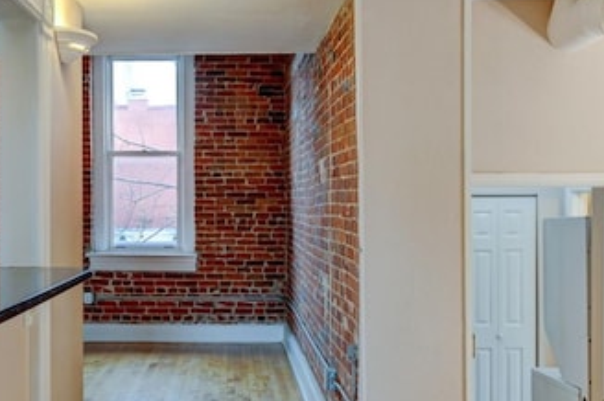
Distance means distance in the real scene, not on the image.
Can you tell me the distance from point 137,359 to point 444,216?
12.6 ft

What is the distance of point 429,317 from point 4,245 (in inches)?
70.9

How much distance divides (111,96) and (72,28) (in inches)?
154

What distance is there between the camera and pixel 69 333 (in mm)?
2973

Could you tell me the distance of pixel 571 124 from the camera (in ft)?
11.3

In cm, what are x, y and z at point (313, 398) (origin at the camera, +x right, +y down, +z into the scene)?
(7, 129, 432)

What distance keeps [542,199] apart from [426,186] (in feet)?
10.3

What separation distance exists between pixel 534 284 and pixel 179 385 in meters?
3.02

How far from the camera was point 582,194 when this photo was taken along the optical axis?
5.81 metres

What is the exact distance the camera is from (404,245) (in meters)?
2.97

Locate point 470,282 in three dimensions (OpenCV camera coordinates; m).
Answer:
(0.72, 0.36, 2.98)

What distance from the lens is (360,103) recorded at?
2.97 metres

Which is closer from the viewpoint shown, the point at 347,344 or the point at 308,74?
the point at 347,344

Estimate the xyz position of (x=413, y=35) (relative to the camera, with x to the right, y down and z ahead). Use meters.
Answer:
(0.47, -0.71, 3.01)

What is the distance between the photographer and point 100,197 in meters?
6.58

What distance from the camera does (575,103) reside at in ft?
11.3

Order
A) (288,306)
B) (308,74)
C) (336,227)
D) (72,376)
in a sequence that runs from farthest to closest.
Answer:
(288,306) → (308,74) → (336,227) → (72,376)

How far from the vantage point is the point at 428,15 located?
3021 mm

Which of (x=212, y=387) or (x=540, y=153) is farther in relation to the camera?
(x=212, y=387)

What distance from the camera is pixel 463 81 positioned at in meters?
3.01

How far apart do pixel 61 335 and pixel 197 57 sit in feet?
14.3

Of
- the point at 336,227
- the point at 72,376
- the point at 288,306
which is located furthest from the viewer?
the point at 288,306

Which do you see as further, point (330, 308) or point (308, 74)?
point (308, 74)
